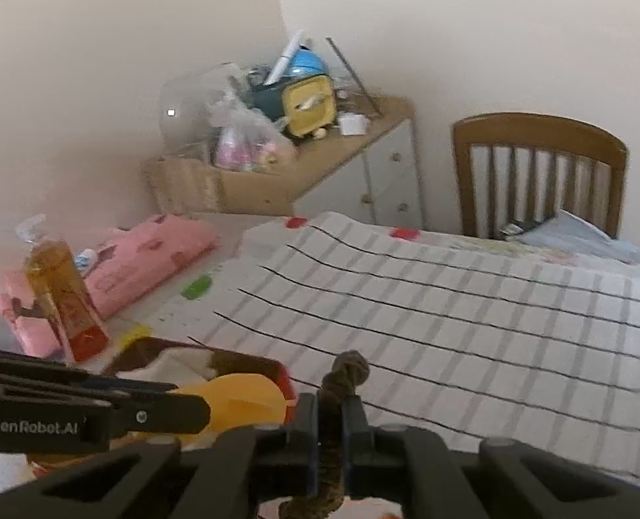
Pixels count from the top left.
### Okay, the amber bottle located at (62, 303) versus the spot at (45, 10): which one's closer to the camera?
the amber bottle located at (62, 303)

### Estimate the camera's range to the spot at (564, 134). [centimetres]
99.2 cm

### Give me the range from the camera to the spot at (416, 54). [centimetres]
119.6 cm

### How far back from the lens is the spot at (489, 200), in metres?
1.240 m

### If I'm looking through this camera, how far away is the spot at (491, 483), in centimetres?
7.6 cm

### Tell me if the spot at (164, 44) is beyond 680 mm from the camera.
yes

